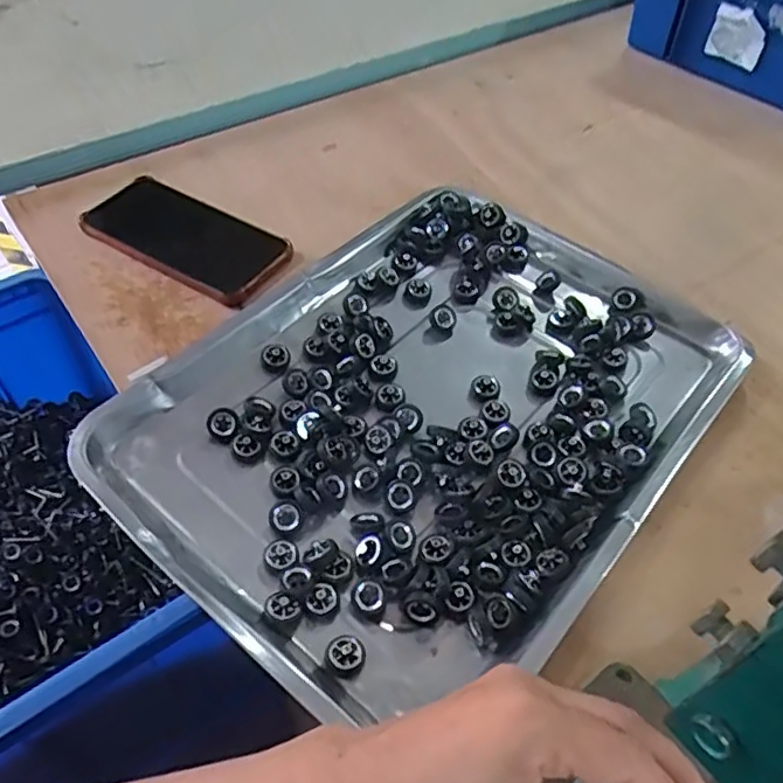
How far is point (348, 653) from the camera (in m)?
0.343
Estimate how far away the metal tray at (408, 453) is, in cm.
44.6
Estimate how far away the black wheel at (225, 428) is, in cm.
43.2
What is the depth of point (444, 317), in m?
0.505
